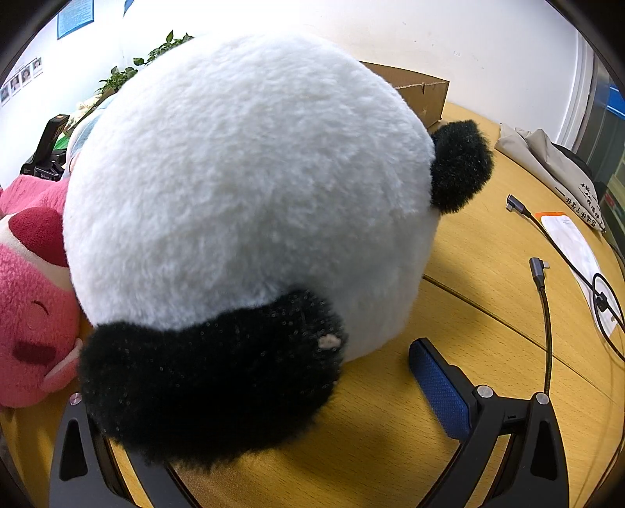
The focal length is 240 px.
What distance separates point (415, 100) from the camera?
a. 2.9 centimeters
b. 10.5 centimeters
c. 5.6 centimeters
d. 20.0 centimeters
d
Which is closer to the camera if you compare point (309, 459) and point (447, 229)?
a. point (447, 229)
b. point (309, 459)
b
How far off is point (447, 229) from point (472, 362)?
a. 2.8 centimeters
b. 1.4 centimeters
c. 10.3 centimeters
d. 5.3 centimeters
c
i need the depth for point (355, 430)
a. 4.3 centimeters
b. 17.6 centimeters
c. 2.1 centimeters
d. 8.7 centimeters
d
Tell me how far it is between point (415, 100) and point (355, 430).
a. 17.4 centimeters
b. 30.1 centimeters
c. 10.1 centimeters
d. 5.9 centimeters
b
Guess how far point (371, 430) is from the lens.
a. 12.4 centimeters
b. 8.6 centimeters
b
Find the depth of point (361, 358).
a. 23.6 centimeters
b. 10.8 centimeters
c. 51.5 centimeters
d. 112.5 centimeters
b
